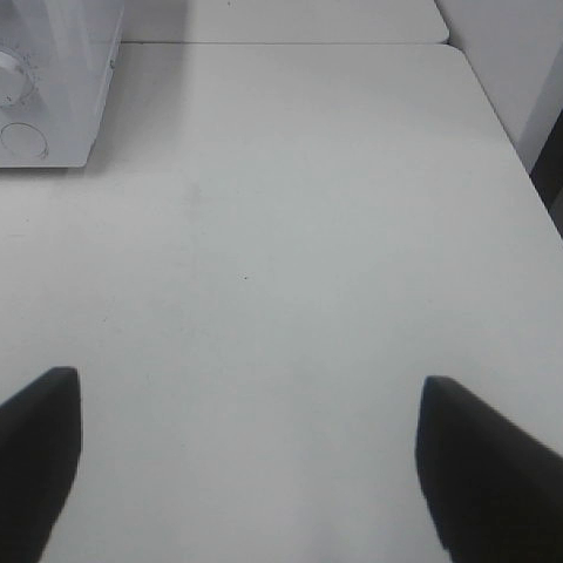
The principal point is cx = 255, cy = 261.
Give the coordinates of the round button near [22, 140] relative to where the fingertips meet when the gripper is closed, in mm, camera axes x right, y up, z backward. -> -190, 129, -360
